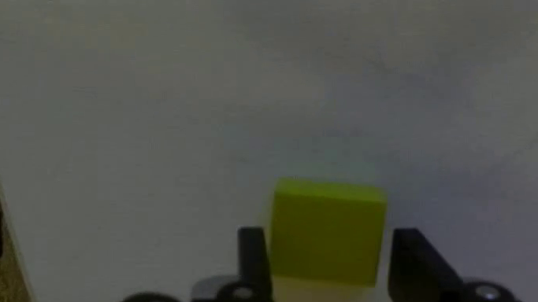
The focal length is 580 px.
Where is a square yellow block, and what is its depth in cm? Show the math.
Pixel: (327, 226)
Endpoints: (271, 225), (382, 237)
Size in pixels = sqrt((382 - 271)^2 + (237 - 225)^2) = 112 px
Actual size: about 3.2 cm
Distance from the camera = focal length * actual size / size in pixels = 580 * 3.2 / 112 = 16.6 cm
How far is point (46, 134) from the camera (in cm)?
19.1
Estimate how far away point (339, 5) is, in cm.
16.7
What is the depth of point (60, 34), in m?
0.182
